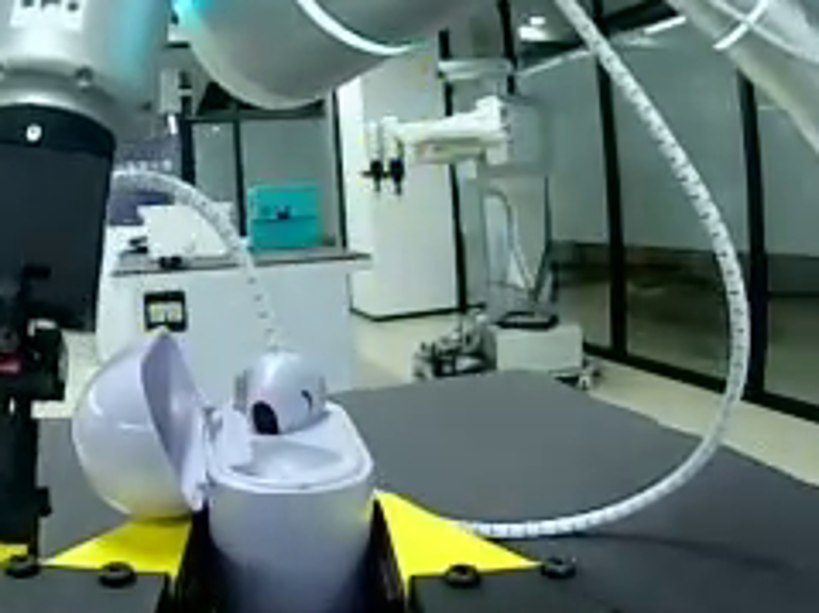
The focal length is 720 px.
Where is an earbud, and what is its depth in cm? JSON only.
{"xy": [275, 392], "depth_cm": 12.2}
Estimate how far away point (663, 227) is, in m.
3.15
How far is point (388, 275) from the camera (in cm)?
437.8
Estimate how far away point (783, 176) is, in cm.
241.4
